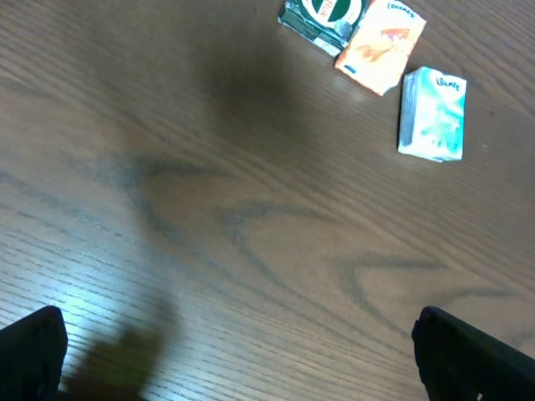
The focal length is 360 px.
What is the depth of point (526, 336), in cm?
35.6
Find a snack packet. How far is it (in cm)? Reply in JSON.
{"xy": [373, 57], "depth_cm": 30.1}
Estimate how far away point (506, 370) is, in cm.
6.4
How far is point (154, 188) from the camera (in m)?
0.272
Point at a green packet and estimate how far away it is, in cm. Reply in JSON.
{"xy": [321, 18], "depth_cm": 29.0}
